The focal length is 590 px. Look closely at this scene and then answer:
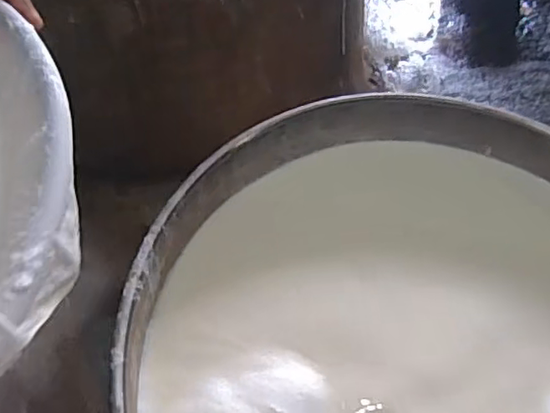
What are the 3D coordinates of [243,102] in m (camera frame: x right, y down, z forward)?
(-0.078, -0.262, 1.458)

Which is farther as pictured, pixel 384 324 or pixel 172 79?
pixel 172 79

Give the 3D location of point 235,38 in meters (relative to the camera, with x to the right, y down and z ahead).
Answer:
(-0.093, -0.395, 1.352)

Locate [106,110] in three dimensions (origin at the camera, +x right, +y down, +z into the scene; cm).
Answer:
(-41.1, -23.7, 143.3)

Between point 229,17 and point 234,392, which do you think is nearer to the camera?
point 234,392

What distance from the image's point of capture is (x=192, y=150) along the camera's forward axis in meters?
1.489

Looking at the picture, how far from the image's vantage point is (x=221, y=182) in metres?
0.878

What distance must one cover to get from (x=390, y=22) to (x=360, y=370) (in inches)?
73.78

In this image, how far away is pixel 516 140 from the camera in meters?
0.952

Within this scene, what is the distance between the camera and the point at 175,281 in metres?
0.875

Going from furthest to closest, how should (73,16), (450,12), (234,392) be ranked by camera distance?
(450,12) → (73,16) → (234,392)

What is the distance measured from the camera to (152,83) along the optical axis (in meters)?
1.394

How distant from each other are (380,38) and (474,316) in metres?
1.683

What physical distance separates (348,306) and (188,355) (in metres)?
0.230

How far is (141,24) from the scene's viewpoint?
1.280 m

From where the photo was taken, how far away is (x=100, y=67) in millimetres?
1364

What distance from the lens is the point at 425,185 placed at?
899 mm

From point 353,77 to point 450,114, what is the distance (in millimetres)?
1001

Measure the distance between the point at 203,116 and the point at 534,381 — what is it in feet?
3.073

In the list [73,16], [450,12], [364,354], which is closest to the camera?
[364,354]

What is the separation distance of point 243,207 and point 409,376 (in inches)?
13.10

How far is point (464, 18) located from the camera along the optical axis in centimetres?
234.9

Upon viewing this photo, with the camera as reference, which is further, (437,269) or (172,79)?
(172,79)
